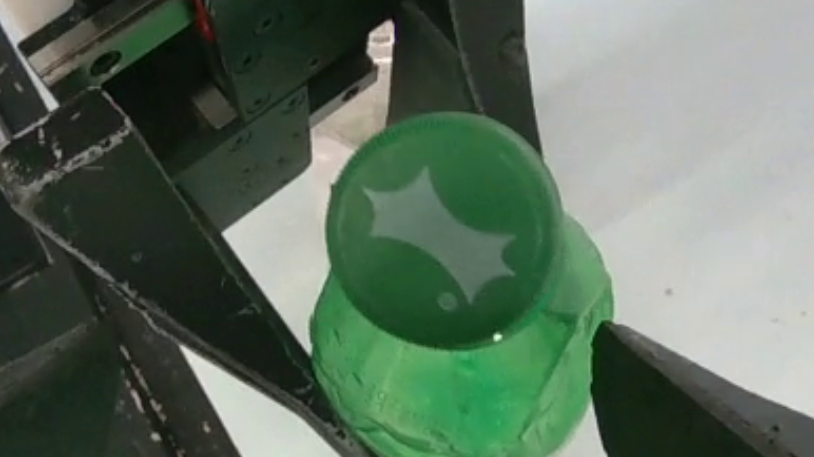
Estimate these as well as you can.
Input: Quick check: width of the green cap located at (443, 230)?
Output: about 3.0 cm
Input: How much distance separates the camera from the green bottle located at (462, 306)?
Output: about 10.4 cm
Input: Looking at this photo, what's the depth of the green cap located at (443, 230)?
Output: about 10.4 cm
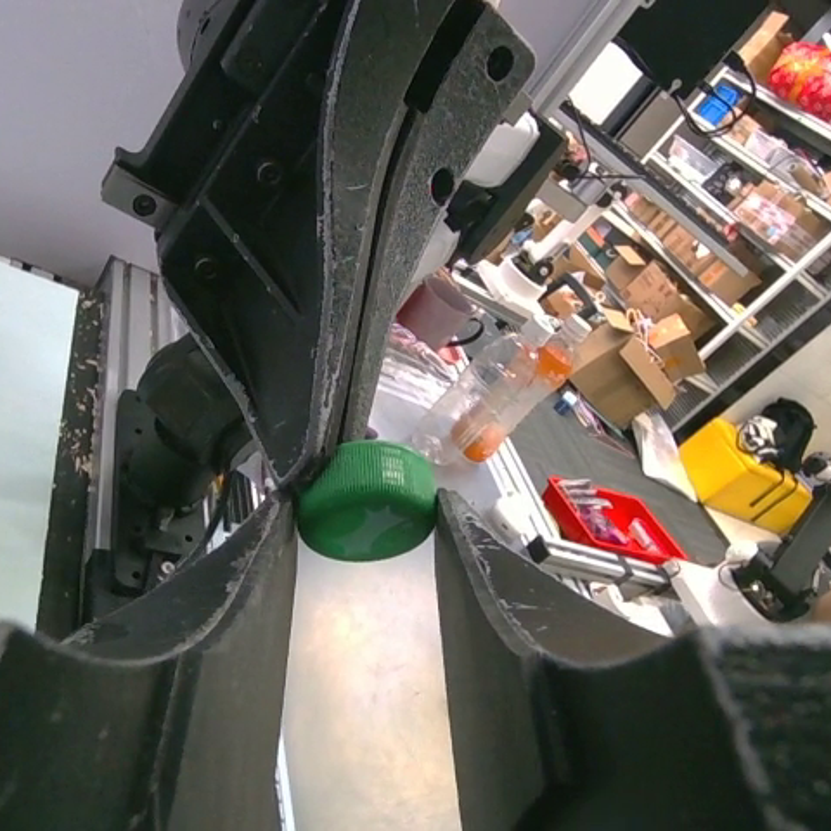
Input: How much distance separates the camera from the green cap located at (371, 509)?
Output: about 13.2 cm
Input: Looking at this photo, what's the depth of the white cap located at (539, 328)?
Output: about 73.7 cm
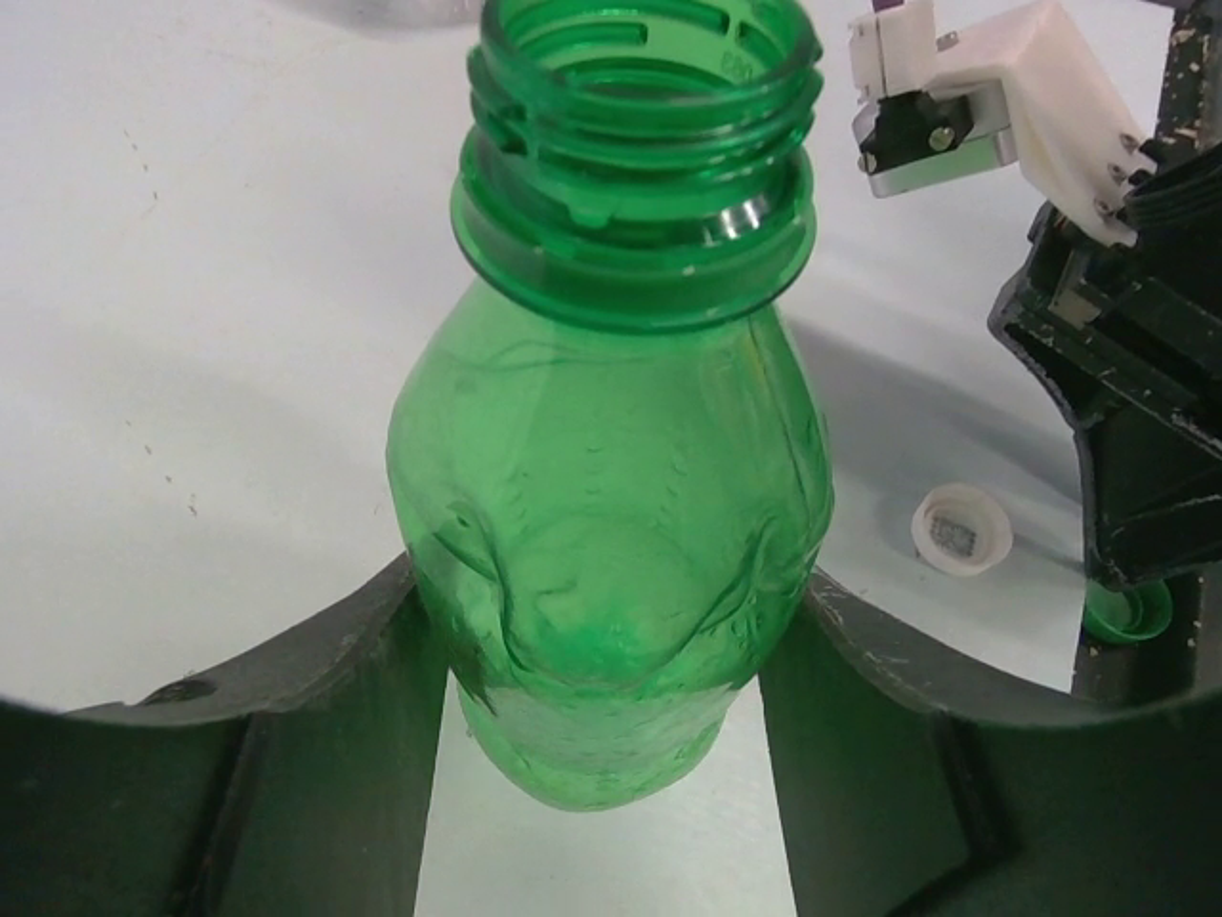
Input: How much distance separates the camera from the green bottle located at (608, 459)?
Output: about 7.8 cm
Input: Looking at this photo, what's the depth of the white cap located at (961, 526)?
Output: about 25.4 cm
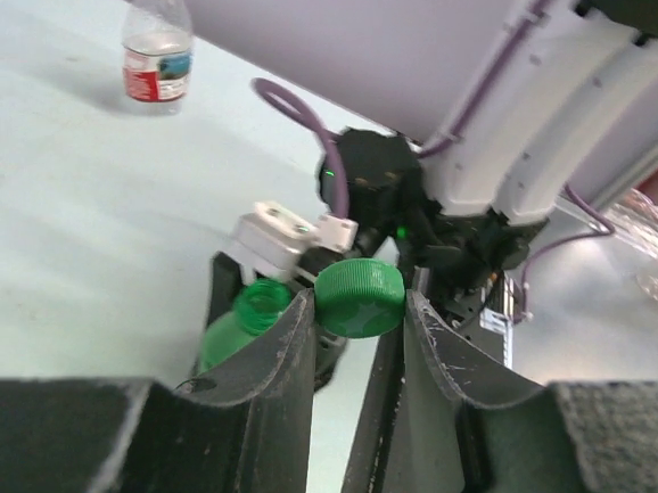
Input: How much distance separates the camera from the green bottle located at (262, 302)?
Output: about 25.6 cm
Input: Looking at this photo, what's the depth of the green cap located at (360, 293)?
Output: about 13.1 cm
